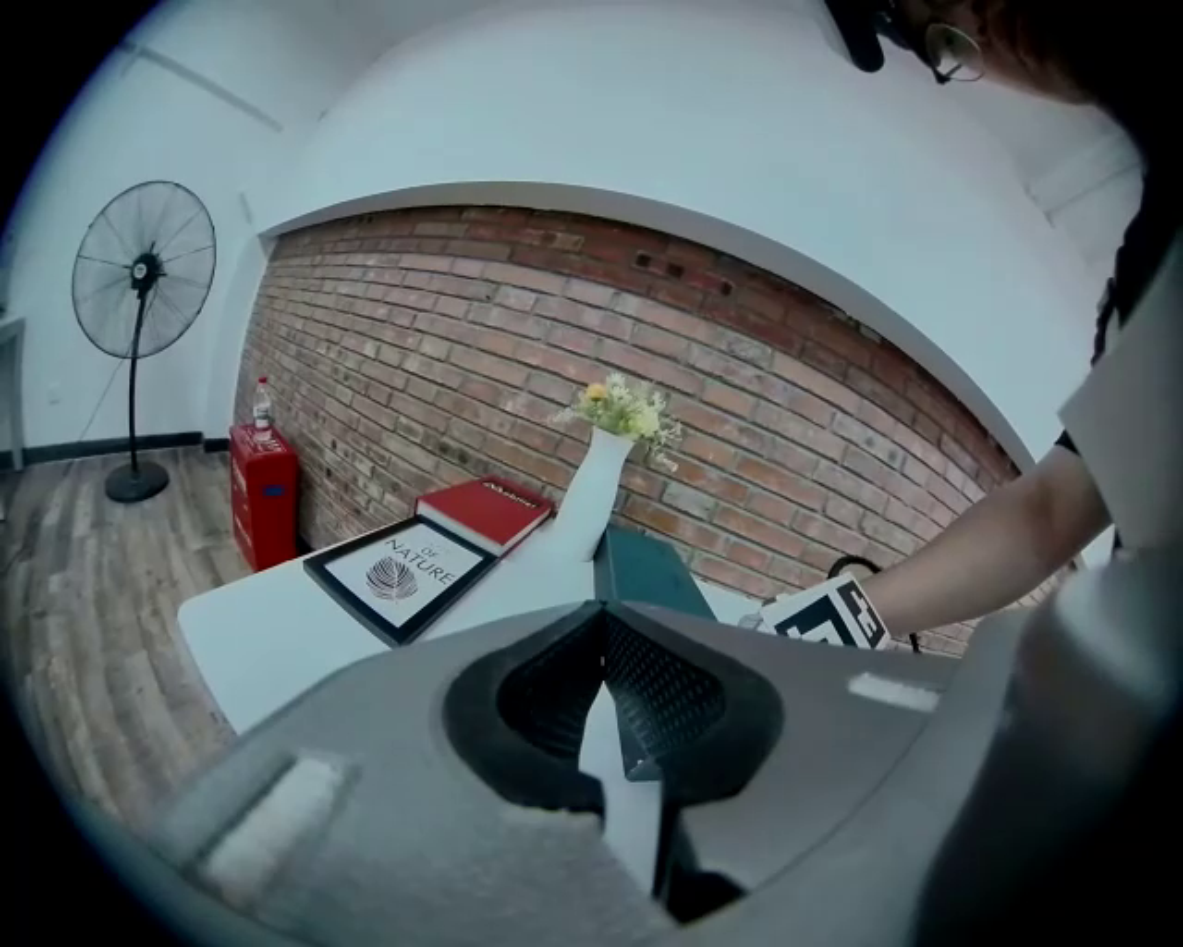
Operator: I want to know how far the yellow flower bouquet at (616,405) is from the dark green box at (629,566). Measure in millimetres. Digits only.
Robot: 254
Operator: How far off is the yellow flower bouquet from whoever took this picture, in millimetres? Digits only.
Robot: 446
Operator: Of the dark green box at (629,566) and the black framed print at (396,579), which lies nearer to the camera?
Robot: black framed print
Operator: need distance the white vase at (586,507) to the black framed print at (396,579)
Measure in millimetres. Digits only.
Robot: 310
